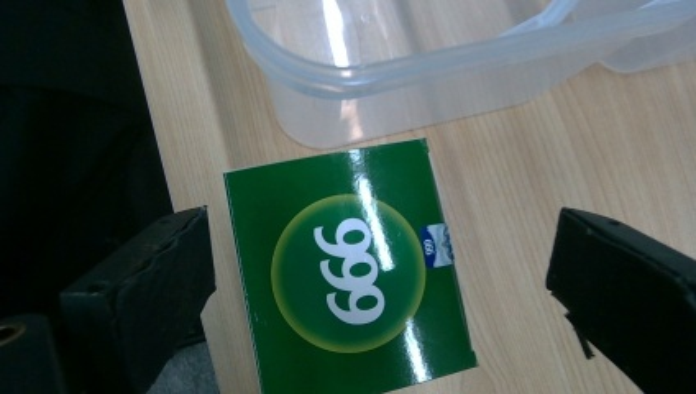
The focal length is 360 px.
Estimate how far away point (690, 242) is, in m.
0.23
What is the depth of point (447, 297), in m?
0.13
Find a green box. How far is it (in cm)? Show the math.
Location: (357, 307)
Edge pixels: (245, 292), (450, 255)
Size in the image = √((450 - 245)² + (292 - 255)²) = 208 px
Actual size ≈ 7.3 cm
Depth = focal length · actual size / size in the image = 360 · 7.3 / 208 = 12.6 cm
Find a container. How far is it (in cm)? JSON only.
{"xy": [383, 68], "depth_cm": 11.4}
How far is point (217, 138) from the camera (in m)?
0.20
